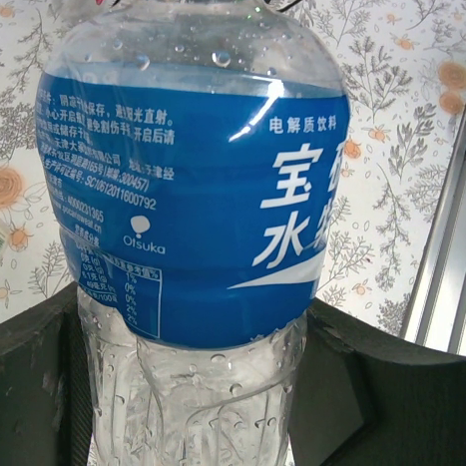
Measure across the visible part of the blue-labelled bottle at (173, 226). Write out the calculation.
Real size ≈ 5.1 cm
Opposite edges: (61, 226), (326, 226)
Size in pixels = 326 - 61 = 265 px
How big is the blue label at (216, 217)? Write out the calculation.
Real size ≈ 5.3 cm
Opposite edges: (53, 205), (326, 226)
Size in pixels = √((326 - 53)² + (226 - 205)²) = 274 px
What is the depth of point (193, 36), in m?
0.066
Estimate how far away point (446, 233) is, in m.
0.380
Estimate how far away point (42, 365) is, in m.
0.082
